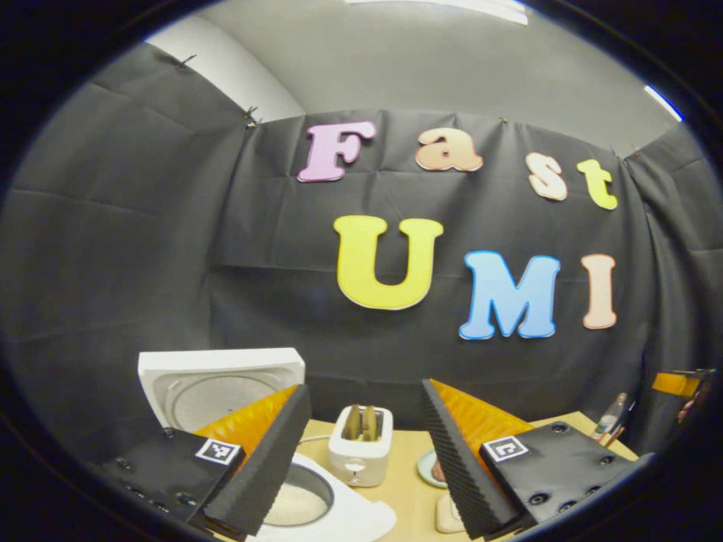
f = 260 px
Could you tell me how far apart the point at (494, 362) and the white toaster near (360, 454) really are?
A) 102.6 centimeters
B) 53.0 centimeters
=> B
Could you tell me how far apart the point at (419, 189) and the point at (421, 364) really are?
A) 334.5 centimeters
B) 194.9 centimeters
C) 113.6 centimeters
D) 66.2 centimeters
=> D
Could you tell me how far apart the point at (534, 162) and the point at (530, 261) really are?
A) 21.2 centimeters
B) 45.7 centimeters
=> B
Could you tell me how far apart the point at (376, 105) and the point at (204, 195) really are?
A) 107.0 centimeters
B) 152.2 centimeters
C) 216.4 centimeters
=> C
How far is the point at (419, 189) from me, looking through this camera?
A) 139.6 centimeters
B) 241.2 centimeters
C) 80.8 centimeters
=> C
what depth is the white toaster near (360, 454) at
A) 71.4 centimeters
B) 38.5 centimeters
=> B
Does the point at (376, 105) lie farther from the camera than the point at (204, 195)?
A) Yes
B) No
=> A
